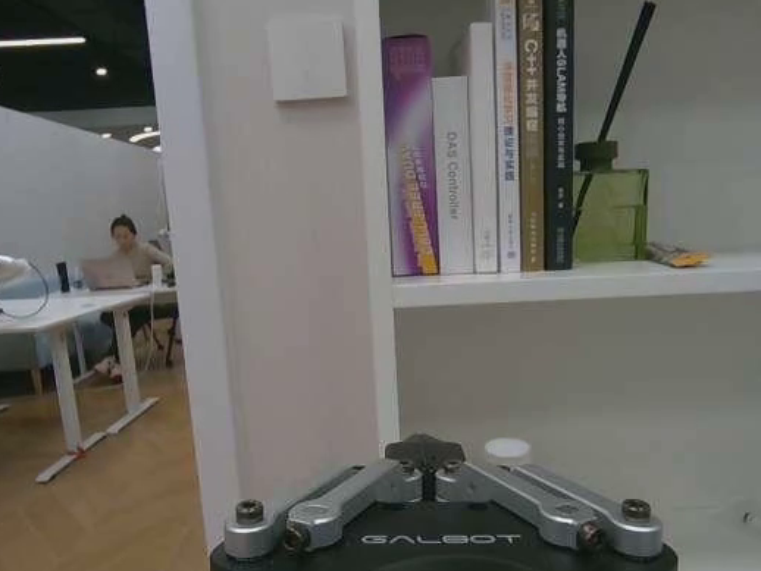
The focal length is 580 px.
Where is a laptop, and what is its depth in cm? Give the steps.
Location: (107, 273)
Edge pixels: (83, 275), (133, 271)
Size in the image = √((133 − 83)² + (275 − 271)²) = 50 px
Real size ≈ 34.7 cm
Depth = focal length × real size ÷ size in the image = 580 × 34.7 ÷ 50 = 402.5 cm
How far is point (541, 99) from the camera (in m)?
0.49
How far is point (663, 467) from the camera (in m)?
0.75
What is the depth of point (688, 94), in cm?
66.7
